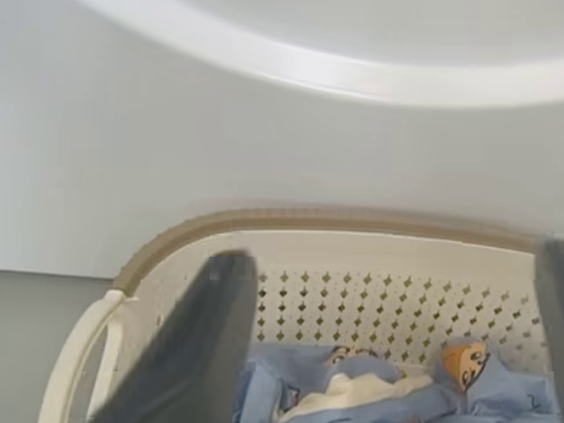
For my depth test, please say which of the point at (475, 396) and the point at (333, 56) is the farther object.
Answer: The more distant is the point at (475, 396).
which of the point at (270, 380) and the point at (362, 410) does the camera see from farther away
Answer: The point at (270, 380) is deeper.
If I'm looking through this camera, how far away is the point at (379, 377)?
Answer: 0.379 m from the camera.
what depth is the point at (415, 240) at
Answer: About 0.397 m from the camera.
Say the depth of the point at (399, 142).
Answer: 0.351 m or so.
What is the Euclidean distance between the point at (399, 142) and the point at (270, 380)?
Answer: Estimated: 0.152 m.
